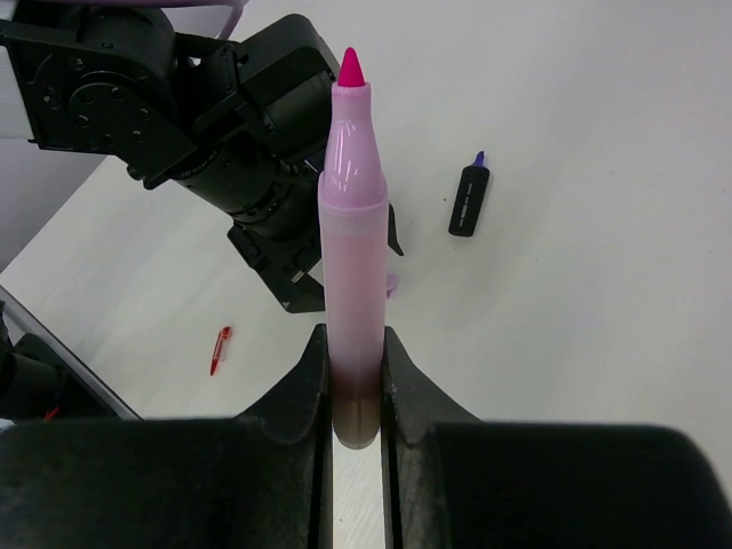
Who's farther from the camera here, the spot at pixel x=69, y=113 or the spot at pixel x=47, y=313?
spot at pixel x=47, y=313
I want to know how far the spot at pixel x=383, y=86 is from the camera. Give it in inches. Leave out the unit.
22.3
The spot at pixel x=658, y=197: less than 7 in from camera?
no
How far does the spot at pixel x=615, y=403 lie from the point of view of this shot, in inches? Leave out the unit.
12.9
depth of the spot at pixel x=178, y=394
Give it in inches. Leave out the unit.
17.6
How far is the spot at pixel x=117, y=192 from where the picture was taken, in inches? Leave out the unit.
25.2
